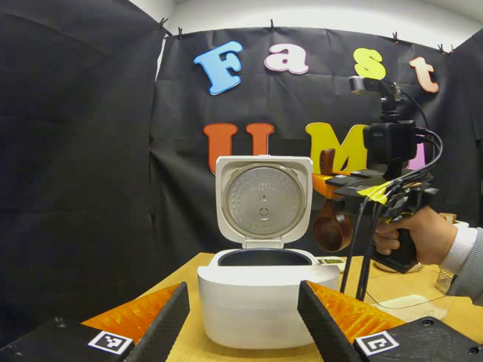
Can I get the width of the lid at pixel (263, 183)?
(1) 42.7 centimetres (2) 23.3 centimetres
-> (2) 23.3 centimetres
From the camera, how far is the lid at pixel (263, 183)?
(1) 16.2 centimetres (2) 24.6 centimetres (3) 57.2 centimetres (4) 37.5 centimetres
-> (3) 57.2 centimetres
